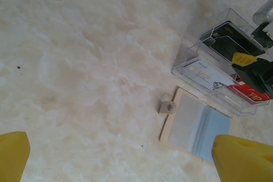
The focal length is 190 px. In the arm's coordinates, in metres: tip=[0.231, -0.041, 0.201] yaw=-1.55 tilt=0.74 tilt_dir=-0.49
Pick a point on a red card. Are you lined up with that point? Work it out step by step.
Red card: pixel (252, 95)
Spot straight below the gripper: (67, 119)
Error right in the image ≈ 0.342 m
Error up in the image ≈ 0.040 m
Image right, in the arm's axes = (cos(yaw), sin(yaw)) = (cos(-1.55), sin(-1.55)) = (0.021, -1.000)
Image up, in the arm's axes = (-sin(yaw), cos(yaw)) = (1.000, 0.021)
Move = error right · image right + error up · image up = 0.342 · (0.021, -1.000) + 0.040 · (1.000, 0.021) = (0.047, -0.341) m
Target = tip + move = (0.231, -0.041) + (0.047, -0.341) = (0.278, -0.382) m
Length of the move = √(0.047² + (-0.341)²) = 0.344 m
Lined up (within 0.02 m)? 0.344 ≥ 0.02, so no
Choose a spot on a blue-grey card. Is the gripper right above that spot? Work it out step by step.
Blue-grey card: pixel (202, 130)
Spot straight below the gripper: (67, 119)
Error right in the image ≈ 0.247 m
Error up in the image ≈ -0.026 m
Image right, in the arm's axes = (cos(yaw), sin(yaw)) = (cos(-1.55), sin(-1.55)) = (0.021, -1.000)
Image up, in the arm's axes = (-sin(yaw), cos(yaw)) = (1.000, 0.021)
Move = error right · image right + error up · image up = 0.247 · (0.021, -1.000) + (-0.026) · (1.000, 0.021) = (-0.021, -0.248) m
Target = tip + move = (0.231, -0.041) + (-0.021, -0.248) = (0.210, -0.289) m
Length of the move = √((-0.021)² + (-0.248)²) = 0.249 m
Lined up (within 0.02 m)? 0.249 ≥ 0.02, so no
